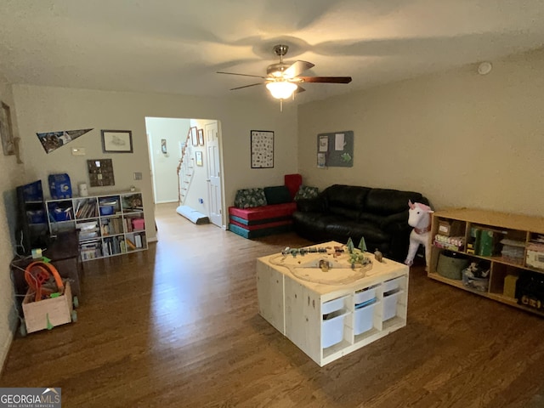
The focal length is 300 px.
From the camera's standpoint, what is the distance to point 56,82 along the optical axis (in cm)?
378

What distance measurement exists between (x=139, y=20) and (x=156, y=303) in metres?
2.46

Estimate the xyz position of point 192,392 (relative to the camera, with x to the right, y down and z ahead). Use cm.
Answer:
(-50, 118, 187)

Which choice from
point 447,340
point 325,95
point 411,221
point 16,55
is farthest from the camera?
point 325,95

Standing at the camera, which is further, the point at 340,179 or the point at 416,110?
the point at 340,179

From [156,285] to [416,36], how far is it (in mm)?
3561

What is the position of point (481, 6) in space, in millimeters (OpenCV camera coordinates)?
(1430, -1349, 2039)

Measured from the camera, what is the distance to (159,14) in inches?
80.2

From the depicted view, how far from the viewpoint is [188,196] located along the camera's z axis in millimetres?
7402

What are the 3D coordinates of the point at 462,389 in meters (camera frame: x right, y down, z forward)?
(1.17, 1.14, 1.83)

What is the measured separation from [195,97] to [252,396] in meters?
4.53

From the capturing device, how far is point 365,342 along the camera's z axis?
2252 millimetres

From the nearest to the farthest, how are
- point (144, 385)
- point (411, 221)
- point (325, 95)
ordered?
point (144, 385) → point (411, 221) → point (325, 95)

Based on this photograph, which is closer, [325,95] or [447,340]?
[447,340]

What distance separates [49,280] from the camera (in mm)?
2795

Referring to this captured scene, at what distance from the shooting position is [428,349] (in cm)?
220

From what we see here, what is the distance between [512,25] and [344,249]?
223cm

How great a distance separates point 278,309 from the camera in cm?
243

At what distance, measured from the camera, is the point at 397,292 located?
2.40 m

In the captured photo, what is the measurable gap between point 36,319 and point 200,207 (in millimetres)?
4382

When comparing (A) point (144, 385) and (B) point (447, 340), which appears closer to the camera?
(A) point (144, 385)

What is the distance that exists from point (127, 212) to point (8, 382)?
2.77m

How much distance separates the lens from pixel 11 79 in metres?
3.55
